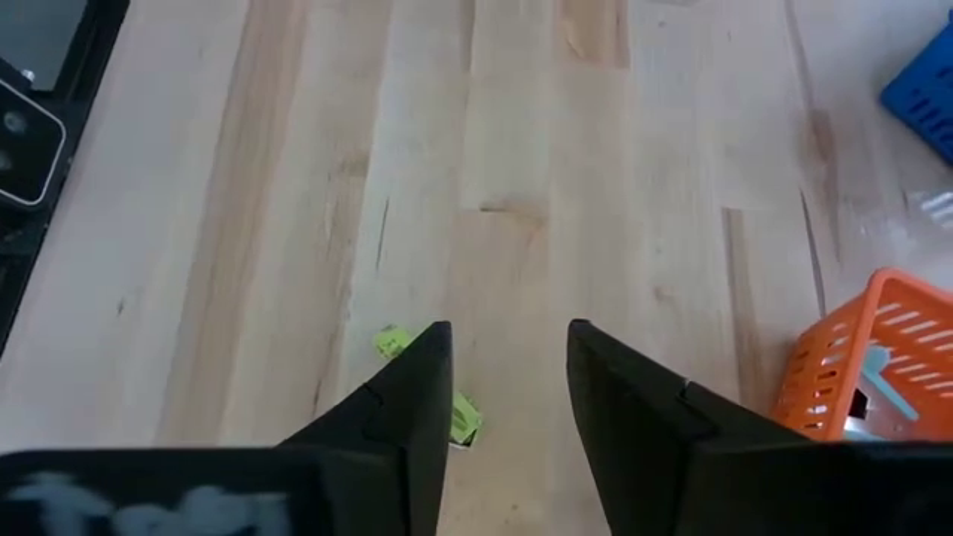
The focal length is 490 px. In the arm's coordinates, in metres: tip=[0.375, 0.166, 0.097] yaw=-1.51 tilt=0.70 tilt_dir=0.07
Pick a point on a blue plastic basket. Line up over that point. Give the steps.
Blue plastic basket: pixel (918, 94)
Going straight down, the gripper lands at: (502, 391)
Gap right in the image ≈ 0.216 m
Gap up in the image ≈ 0.149 m
Image right, in the arm's axes = (cos(yaw), sin(yaw)) = (cos(-1.51), sin(-1.51)) = (0.061, -0.998)
Image up, in the arm's axes = (-sin(yaw), cos(yaw)) = (0.998, 0.061)
Move = gap right × image right + gap up × image up = 0.216 × (0.061, -0.998) + 0.149 × (0.998, 0.061) = (0.162, -0.206) m
Goal = tip + move = (0.375, 0.166) + (0.162, -0.206) = (0.537, -0.040) m
Length of the move = √(0.162² + (-0.206)²) = 0.262 m
Lined up before the move (within 0.02 m)? 0.262 ≥ 0.02, so no
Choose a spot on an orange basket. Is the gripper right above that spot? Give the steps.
Orange basket: pixel (895, 319)
Going straight down, the gripper lands at: (502, 391)
Gap right in the image ≈ 0.153 m
Gap up in the image ≈ 0.026 m
Image right, in the arm's axes = (cos(yaw), sin(yaw)) = (cos(-1.51), sin(-1.51)) = (0.061, -0.998)
Image up, in the arm's axes = (-sin(yaw), cos(yaw)) = (0.998, 0.061)
Move = gap right × image right + gap up × image up = 0.153 × (0.061, -0.998) + 0.026 × (0.998, 0.061) = (0.035, -0.151) m
Goal = tip + move = (0.375, 0.166) + (0.035, -0.151) = (0.410, 0.015) m
Length of the move = √(0.035² + (-0.151)²) = 0.155 m
Lined up (within 0.02 m)? 0.155 ≥ 0.02, so no
